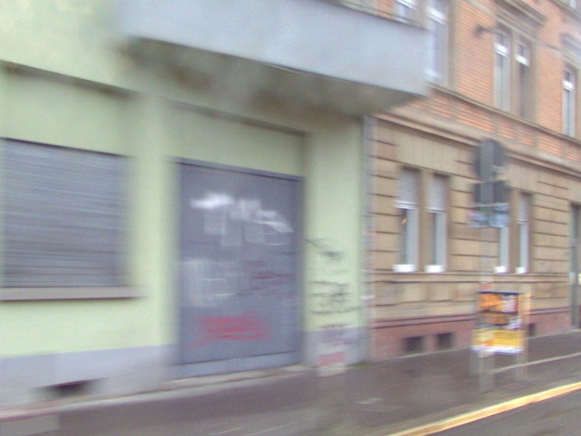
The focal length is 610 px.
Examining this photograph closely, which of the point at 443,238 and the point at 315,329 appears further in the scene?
the point at 443,238

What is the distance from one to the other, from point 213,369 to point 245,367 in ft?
1.91

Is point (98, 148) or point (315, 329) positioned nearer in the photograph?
point (98, 148)

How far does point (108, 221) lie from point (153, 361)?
1.75m

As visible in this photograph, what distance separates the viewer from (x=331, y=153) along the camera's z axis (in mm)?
9982

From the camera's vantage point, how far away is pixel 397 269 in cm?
1117

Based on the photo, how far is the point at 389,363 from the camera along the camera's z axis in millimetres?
10075

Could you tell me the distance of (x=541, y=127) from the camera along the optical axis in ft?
52.0

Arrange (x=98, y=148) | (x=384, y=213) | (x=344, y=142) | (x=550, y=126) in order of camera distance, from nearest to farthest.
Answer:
1. (x=98, y=148)
2. (x=344, y=142)
3. (x=384, y=213)
4. (x=550, y=126)

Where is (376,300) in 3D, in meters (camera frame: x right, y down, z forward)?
(1.45, 1.37, 10.69)

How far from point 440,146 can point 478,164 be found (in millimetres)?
2685

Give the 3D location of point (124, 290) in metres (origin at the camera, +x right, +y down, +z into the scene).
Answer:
(-1.95, 0.82, 6.99)

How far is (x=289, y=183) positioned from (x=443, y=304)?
15.0ft

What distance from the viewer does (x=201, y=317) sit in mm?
8093

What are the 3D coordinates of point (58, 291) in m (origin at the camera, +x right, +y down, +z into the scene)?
(-2.51, 0.76, 6.38)

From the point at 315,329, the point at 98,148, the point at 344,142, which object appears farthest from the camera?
the point at 344,142

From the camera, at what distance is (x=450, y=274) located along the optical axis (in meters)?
12.5

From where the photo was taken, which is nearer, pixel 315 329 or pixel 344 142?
pixel 315 329

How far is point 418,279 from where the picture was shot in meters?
11.7

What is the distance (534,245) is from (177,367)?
10.8 m

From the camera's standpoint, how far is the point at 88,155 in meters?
7.09

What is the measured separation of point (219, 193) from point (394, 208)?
393cm

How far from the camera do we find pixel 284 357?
30.3 ft
